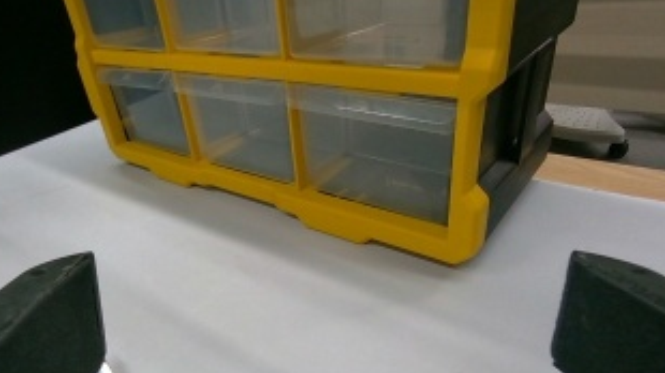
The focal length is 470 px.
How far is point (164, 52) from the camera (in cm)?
37.7
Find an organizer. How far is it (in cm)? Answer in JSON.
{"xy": [331, 97], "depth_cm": 28.6}
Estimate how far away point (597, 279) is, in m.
0.07
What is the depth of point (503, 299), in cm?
25.9
